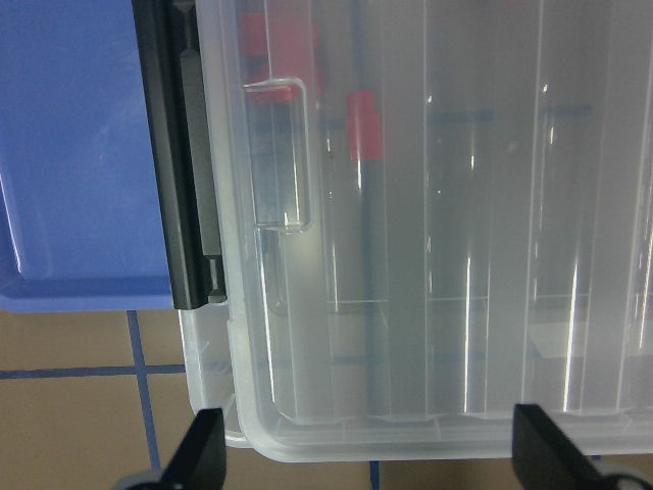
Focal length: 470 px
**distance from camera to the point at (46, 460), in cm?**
52.3 cm from the camera.

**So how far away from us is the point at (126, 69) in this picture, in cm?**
I'd say 41.7 cm.

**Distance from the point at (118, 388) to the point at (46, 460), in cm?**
Close to 13.0 cm.

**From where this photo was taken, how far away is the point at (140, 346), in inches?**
The camera is 19.2 in from the point at (140, 346).

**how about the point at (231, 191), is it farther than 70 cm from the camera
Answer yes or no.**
No

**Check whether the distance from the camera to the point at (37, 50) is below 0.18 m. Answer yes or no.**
No

